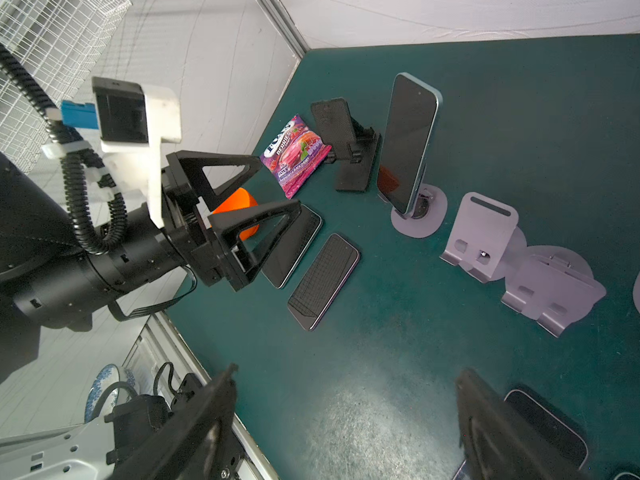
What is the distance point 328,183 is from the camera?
0.53 m

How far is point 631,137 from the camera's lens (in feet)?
0.92

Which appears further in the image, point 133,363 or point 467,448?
point 133,363

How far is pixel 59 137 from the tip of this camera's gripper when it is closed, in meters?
0.20

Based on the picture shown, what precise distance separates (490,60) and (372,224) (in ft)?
1.05

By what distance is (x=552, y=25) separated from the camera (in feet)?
1.19

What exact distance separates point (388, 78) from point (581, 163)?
363mm

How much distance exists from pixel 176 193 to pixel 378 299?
287 millimetres

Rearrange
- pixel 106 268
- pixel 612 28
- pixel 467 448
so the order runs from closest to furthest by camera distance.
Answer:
pixel 467 448, pixel 106 268, pixel 612 28

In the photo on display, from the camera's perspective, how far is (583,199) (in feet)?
0.95

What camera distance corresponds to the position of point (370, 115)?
52.3 centimetres

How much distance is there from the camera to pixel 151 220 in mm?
234

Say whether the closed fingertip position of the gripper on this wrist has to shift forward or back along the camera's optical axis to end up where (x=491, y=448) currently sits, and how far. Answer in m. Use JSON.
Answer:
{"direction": "back", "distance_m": 0.024}

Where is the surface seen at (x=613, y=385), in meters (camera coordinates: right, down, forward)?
(0.284, 0.132, 0.238)

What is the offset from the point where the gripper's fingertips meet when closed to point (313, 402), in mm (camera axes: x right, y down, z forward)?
(-16, 177, 312)

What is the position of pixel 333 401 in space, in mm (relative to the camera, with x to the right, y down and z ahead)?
(22, 215, 391)

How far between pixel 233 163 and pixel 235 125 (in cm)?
45.2

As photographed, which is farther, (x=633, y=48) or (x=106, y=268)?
(x=633, y=48)

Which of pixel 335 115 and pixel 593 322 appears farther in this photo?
pixel 335 115

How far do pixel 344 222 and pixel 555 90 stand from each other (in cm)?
35.6

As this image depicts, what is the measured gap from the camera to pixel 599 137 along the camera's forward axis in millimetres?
300

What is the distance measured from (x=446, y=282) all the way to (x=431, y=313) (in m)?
0.04

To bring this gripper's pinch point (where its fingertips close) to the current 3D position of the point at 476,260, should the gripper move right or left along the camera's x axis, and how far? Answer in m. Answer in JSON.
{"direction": "right", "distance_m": 0.172}

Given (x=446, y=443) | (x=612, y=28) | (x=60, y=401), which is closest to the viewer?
(x=446, y=443)

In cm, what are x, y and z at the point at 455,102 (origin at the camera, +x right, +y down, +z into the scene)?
(22.8, -21.6, 42.6)

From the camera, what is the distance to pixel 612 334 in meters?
0.25

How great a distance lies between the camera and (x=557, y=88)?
0.34 metres
